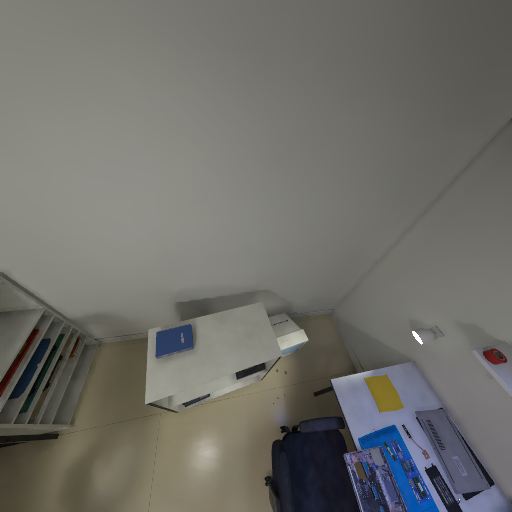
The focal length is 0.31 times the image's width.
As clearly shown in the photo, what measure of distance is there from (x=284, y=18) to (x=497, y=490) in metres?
2.37

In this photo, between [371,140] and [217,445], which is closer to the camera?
[371,140]

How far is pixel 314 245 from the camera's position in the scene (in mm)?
1356

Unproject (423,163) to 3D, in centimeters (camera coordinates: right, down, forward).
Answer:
(92.3, -51.0, 100.7)

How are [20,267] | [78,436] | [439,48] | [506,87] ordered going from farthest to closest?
[78,436] > [20,267] > [506,87] > [439,48]

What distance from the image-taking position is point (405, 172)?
3.375 feet

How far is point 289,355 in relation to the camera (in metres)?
2.02

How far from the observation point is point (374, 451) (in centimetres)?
102.3

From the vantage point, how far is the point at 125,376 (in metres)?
1.71

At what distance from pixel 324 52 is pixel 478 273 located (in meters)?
1.38

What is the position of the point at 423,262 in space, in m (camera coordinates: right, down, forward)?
(1.211, 0.047, 1.321)

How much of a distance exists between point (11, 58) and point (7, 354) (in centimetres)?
146.1

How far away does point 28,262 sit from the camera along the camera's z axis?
101.1cm

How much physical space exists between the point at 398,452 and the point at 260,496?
41.49 inches

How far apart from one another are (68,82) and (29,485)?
2408mm

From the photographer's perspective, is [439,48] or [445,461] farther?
[445,461]

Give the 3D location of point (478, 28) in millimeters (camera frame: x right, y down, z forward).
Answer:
(782, -799, 642)

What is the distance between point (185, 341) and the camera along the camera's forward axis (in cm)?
113.9

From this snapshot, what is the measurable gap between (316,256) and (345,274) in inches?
20.32

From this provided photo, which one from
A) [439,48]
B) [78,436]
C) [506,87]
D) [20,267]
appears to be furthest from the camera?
[78,436]

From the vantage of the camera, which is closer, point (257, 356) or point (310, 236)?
point (257, 356)

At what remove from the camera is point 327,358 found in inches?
80.61

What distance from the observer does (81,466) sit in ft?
4.35
